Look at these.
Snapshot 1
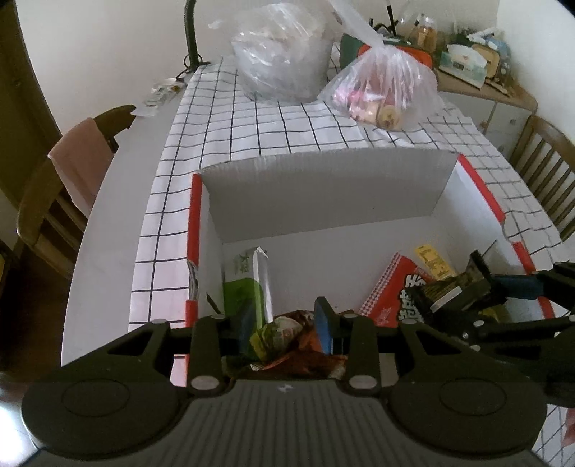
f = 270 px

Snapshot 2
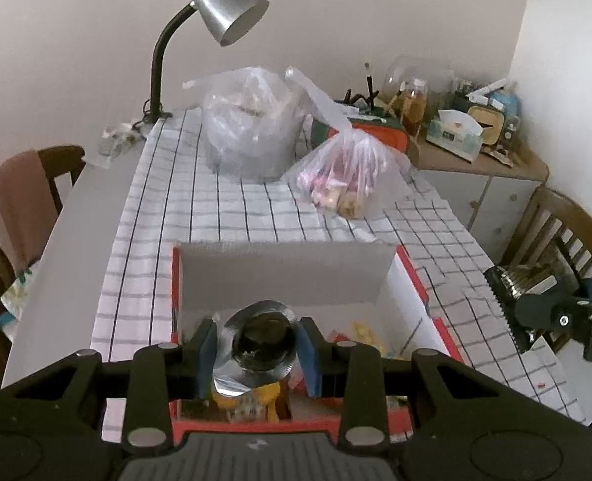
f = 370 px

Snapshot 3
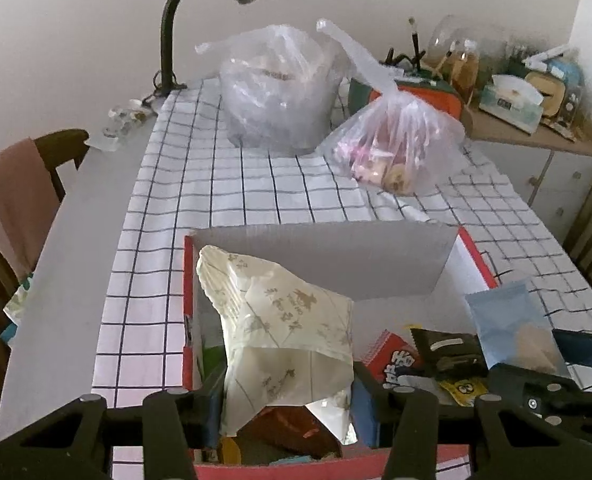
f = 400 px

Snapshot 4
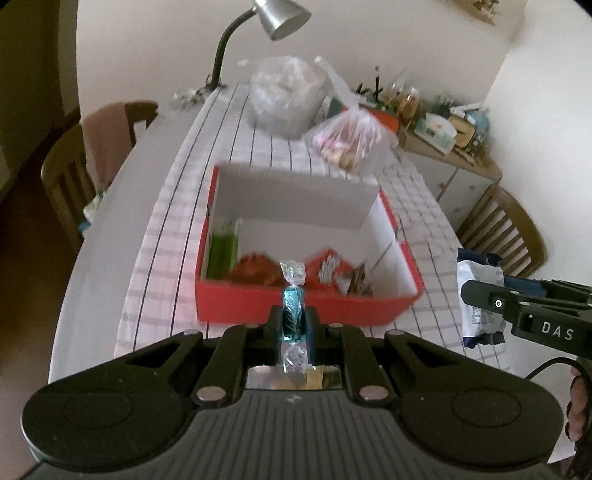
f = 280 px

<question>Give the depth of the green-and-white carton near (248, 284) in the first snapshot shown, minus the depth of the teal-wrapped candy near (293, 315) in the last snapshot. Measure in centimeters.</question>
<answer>10.5 centimeters</answer>
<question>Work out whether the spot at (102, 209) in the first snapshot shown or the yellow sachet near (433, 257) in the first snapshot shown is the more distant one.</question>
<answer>the spot at (102, 209) in the first snapshot shown</answer>
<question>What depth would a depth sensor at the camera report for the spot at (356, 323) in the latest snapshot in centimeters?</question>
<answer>38.4 centimeters</answer>
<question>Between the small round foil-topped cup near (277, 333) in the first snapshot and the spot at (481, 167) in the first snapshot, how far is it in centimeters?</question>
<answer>47.7 centimeters</answer>
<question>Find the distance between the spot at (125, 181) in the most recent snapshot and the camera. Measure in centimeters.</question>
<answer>48.1 centimeters</answer>
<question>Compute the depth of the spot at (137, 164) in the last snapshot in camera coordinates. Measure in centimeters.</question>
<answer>52.2 centimeters</answer>
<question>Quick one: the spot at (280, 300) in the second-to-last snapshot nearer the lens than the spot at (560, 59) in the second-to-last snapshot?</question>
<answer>yes</answer>
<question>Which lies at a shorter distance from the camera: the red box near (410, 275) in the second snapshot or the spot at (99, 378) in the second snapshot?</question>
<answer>the spot at (99, 378) in the second snapshot</answer>
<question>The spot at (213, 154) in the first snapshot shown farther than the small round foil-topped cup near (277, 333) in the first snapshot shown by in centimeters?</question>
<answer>21.6 centimeters</answer>
